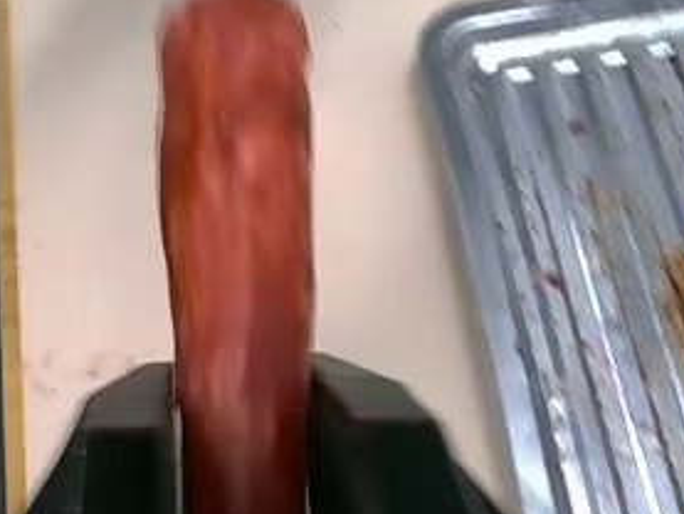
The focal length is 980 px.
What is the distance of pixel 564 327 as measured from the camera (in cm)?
23.9

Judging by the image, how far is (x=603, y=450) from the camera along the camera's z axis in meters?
0.23

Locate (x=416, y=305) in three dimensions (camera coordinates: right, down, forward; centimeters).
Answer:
(1.8, 1.2, 25.4)

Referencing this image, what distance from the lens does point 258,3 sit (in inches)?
4.02

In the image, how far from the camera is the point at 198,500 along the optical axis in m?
0.08

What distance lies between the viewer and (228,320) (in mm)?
89

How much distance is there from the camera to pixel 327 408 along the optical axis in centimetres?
8.4

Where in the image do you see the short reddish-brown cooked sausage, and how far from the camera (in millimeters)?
(238, 334), 88 millimeters

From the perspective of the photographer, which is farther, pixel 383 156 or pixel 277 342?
pixel 383 156

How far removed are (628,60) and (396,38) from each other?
0.06m

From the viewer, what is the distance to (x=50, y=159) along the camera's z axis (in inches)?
11.15

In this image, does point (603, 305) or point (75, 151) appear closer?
point (603, 305)

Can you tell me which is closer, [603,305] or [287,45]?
[287,45]

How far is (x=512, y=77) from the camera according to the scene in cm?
27.5

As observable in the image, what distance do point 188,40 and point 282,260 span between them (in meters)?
0.03

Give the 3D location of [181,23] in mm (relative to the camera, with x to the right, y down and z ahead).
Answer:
(-17, -24, 101)

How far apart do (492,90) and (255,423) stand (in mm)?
203

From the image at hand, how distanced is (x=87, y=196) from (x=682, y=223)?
15.7 centimetres
